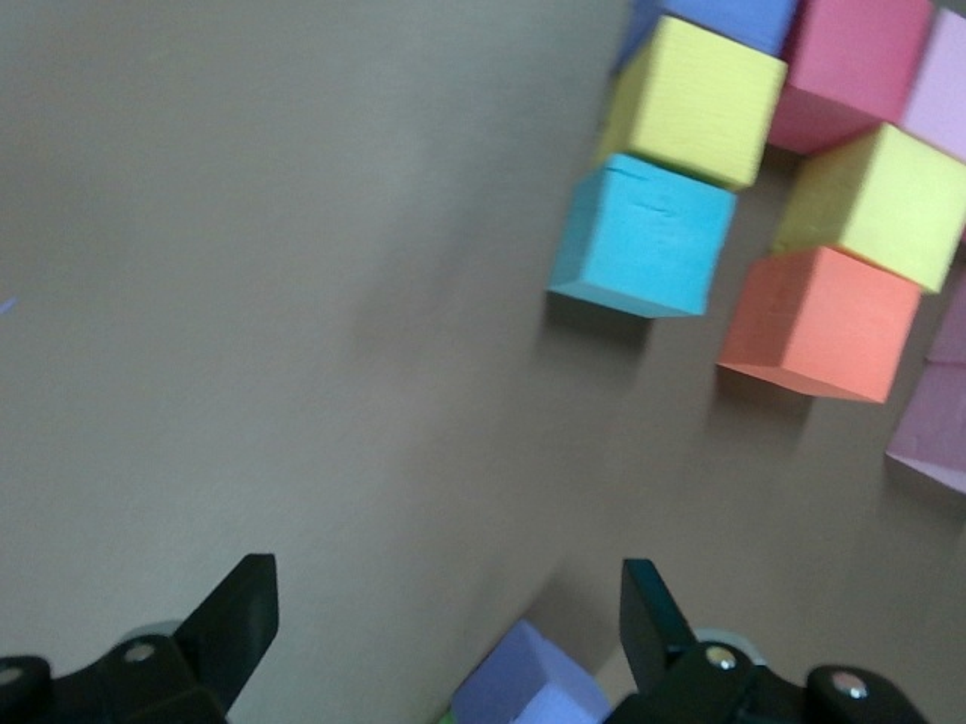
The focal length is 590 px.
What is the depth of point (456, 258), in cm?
30.9
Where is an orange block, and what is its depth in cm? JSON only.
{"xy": [823, 320], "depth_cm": 28.1}
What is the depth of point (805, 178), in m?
0.331
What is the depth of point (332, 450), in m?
0.306
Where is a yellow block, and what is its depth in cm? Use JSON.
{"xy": [696, 97], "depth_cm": 26.2}
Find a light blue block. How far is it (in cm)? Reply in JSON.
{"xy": [645, 233], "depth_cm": 26.6}
